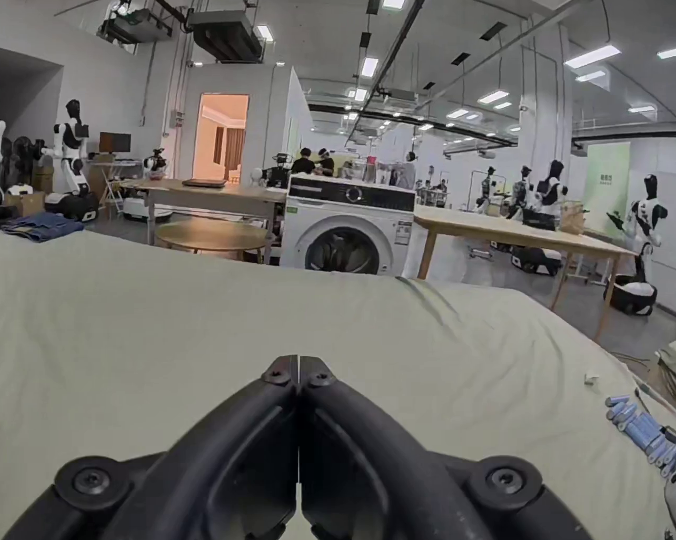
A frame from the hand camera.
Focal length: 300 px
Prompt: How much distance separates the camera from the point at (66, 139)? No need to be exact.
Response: 222 centimeters

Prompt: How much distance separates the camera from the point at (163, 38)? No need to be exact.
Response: 393 centimeters

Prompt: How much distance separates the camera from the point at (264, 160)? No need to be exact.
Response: 575 centimeters

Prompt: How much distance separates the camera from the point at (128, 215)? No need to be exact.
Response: 329 centimeters

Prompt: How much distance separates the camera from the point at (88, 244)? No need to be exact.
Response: 75 centimeters

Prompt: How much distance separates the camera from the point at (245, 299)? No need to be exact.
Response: 66 centimeters

